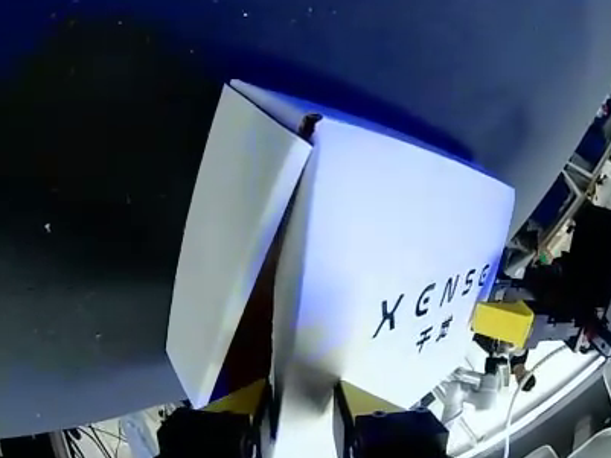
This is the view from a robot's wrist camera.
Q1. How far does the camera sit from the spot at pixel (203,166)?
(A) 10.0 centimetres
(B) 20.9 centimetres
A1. (A) 10.0 centimetres

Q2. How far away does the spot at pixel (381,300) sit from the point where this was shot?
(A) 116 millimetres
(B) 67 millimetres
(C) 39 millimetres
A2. (A) 116 millimetres

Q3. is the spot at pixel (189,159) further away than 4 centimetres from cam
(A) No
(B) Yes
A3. (B) Yes

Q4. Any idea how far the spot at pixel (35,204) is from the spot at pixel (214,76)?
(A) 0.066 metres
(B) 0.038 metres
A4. (A) 0.066 metres

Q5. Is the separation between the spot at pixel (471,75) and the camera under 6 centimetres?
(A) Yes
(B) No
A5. (B) No

